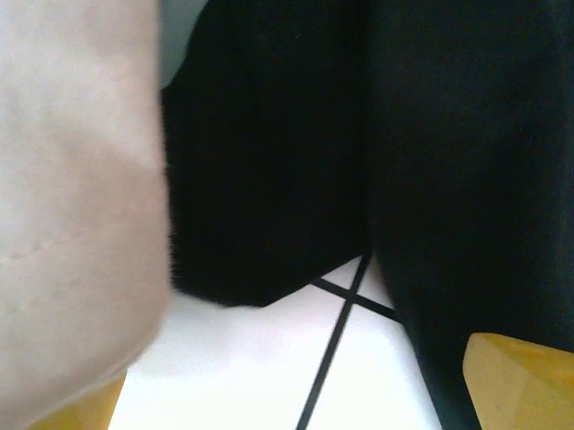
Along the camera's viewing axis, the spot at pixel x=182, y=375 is 5.1 inches out.
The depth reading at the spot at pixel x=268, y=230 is 5.2 inches.
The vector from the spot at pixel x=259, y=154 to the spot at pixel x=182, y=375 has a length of 3.3 inches.
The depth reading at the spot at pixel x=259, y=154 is 5.3 inches.
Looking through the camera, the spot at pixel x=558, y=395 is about 2.5 inches away.
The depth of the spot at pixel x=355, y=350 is 5.6 inches.
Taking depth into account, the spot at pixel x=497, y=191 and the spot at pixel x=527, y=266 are 1.1 inches apart.
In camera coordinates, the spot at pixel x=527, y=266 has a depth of 5.0 inches.
